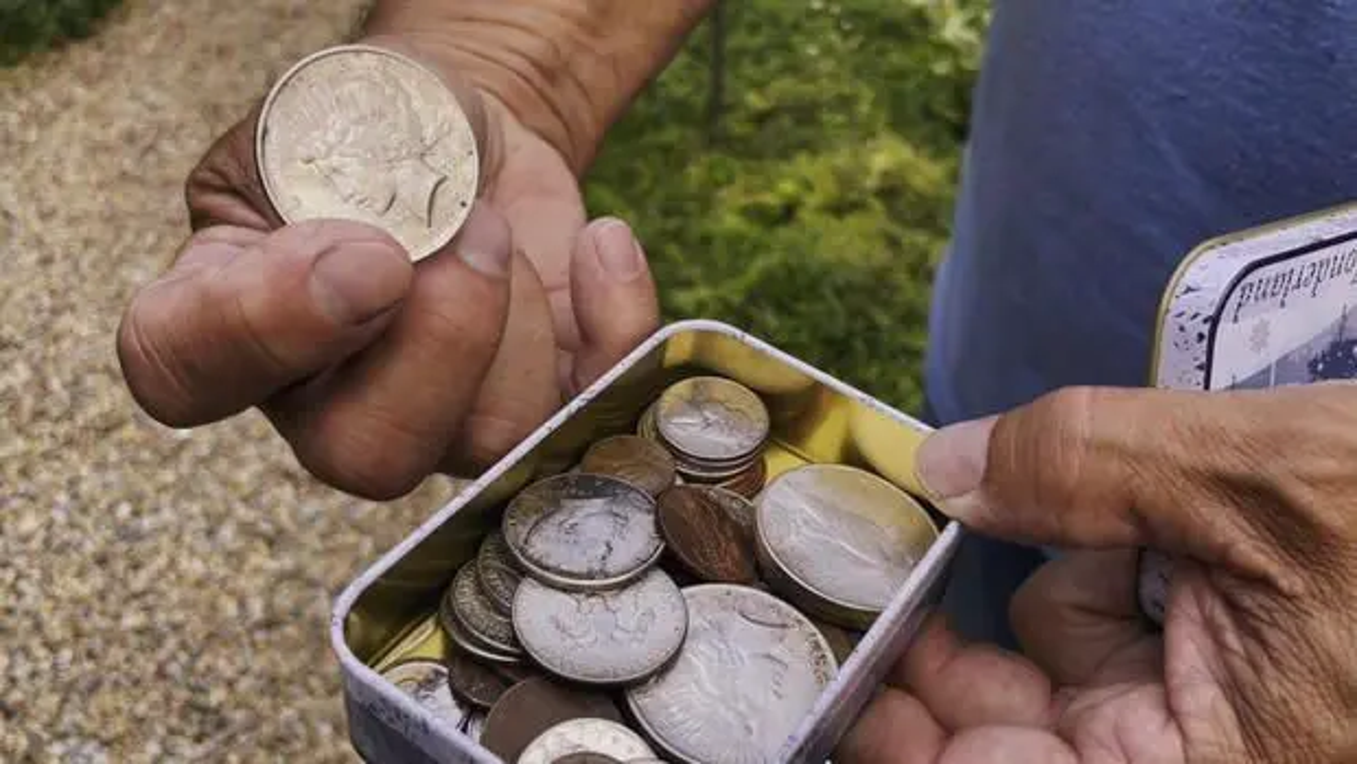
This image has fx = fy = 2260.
[request] I'd like the distance from the camera to the coin with profile portrait seen at (x=368, y=145).
[reply] 398 millimeters
[request] Estimate the camera's range to the copper-toned coin seen at (x=631, y=462).
[reply] 383 millimeters
[request] the camera and the spot at pixel (x=1196, y=489) less than 500 millimeters apart? Return a boolean.
[reply] true
[request] Can you estimate how far the coin with profile portrait seen at (x=368, y=145) is from the copper-toned coin seen at (x=631, y=462)?
[reply] 74 millimeters
[request] If I'm looking through this camera, how far away is the spot at pixel (x=629, y=572)?
[reply] 366 millimeters
[request] Tell me how far into the scene the spot at pixel (x=705, y=467) sits, measured from the camera.
[reply] 387 millimeters
[request] The spot at pixel (x=705, y=467) from the spot at pixel (x=629, y=572), distance?
[reply] 30 millimeters
